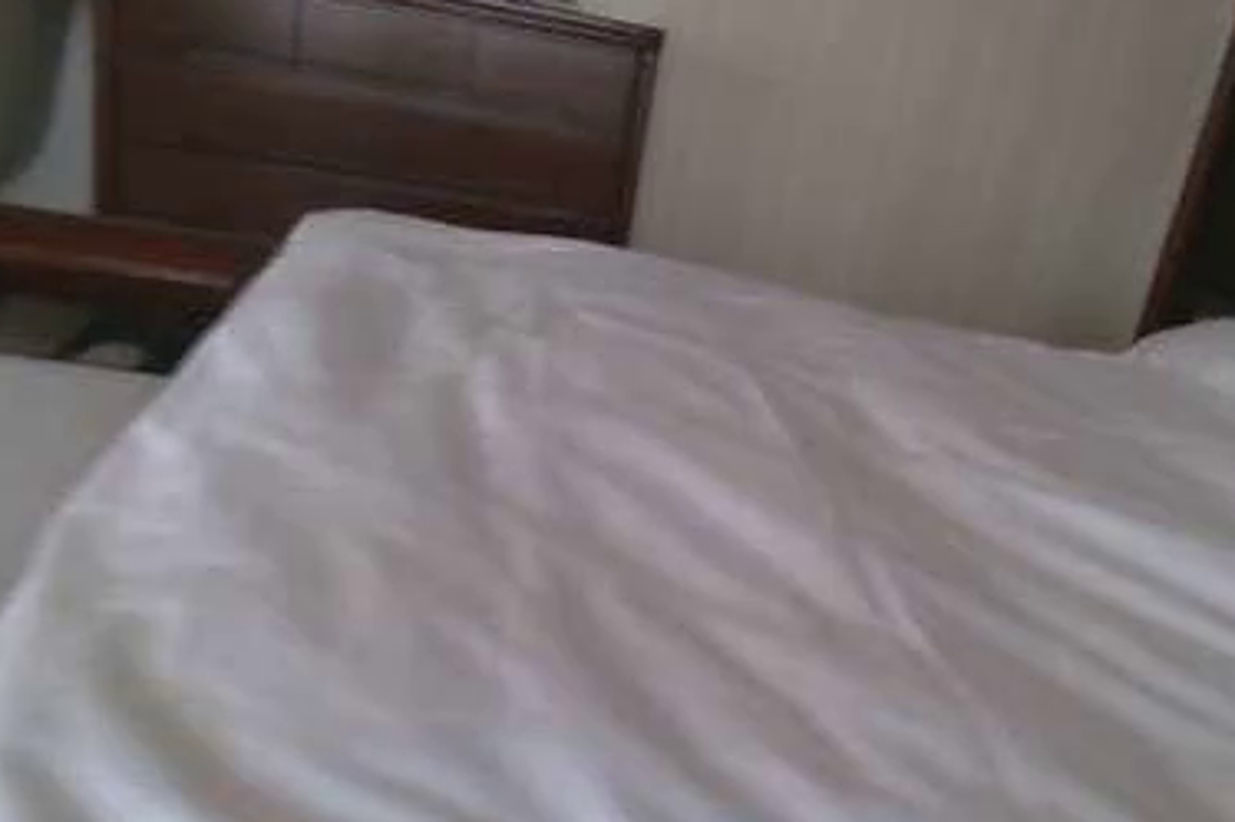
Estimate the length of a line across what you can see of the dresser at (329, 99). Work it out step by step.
Actual span ≈ 112.7 cm
Opposite edges: (98, 66), (641, 144)
Apparent span = √((641 - 98)² + (144 - 66)²) = 549 px
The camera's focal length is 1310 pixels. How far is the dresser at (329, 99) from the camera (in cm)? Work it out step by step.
Distance = focal length · actual span / apparent span = 1310 · 112.7 / 549 = 268.9 cm
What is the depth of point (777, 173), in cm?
338.9
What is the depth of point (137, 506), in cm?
68.6
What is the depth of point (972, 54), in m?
3.336
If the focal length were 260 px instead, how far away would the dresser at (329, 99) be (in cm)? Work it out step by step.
Distance = focal length · actual span / apparent span = 260 · 112.7 / 549 = 53.4 cm
